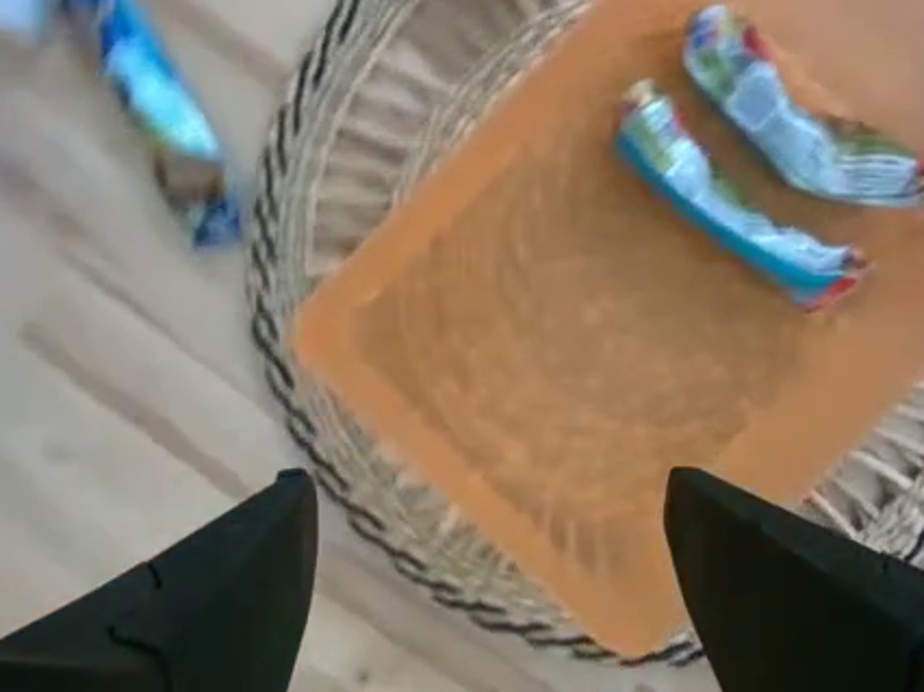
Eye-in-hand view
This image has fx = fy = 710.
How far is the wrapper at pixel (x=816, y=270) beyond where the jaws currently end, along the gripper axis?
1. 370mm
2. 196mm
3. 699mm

2

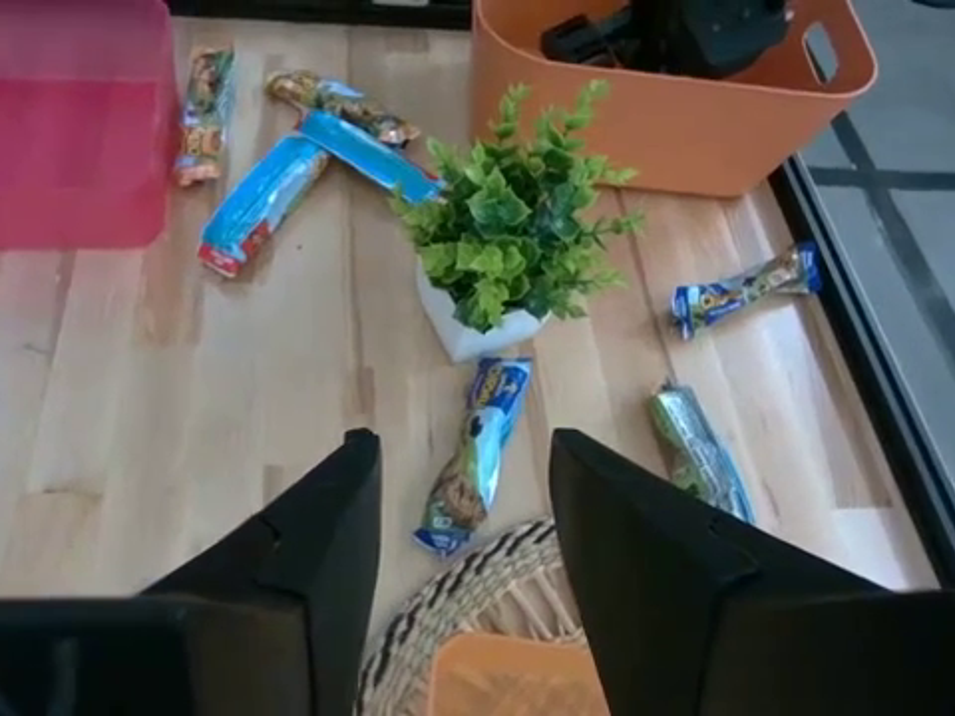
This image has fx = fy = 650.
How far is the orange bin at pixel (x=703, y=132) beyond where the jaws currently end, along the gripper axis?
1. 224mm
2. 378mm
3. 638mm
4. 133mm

2

